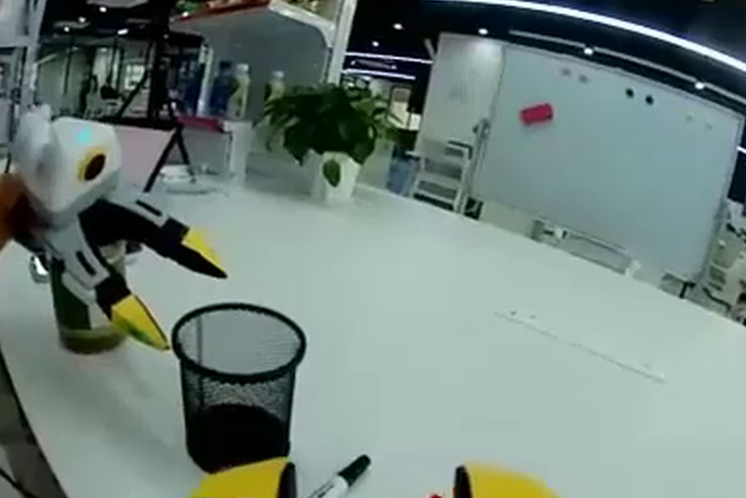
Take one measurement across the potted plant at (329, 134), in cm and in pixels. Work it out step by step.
Actual span ~ 26.1 cm
Edges: (296, 160), (377, 100)
Span in pixels = sqrt((377 - 296)**2 + (160 - 100)**2) = 101 px
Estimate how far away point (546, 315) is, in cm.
64.3
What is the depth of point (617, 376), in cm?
48.5
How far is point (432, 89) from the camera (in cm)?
512.4
